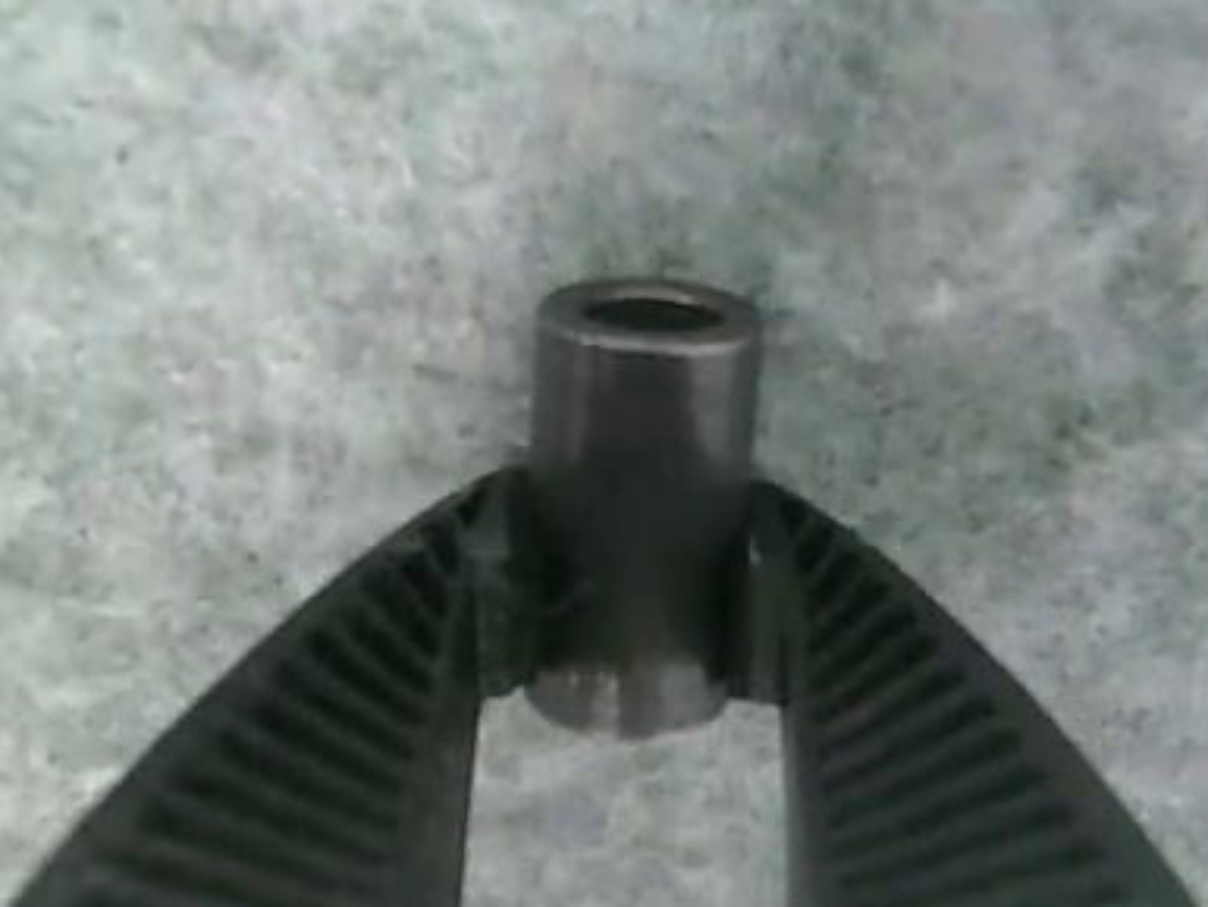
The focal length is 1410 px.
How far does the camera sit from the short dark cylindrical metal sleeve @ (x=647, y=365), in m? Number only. 0.110
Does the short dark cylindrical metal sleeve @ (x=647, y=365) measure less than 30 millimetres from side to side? yes
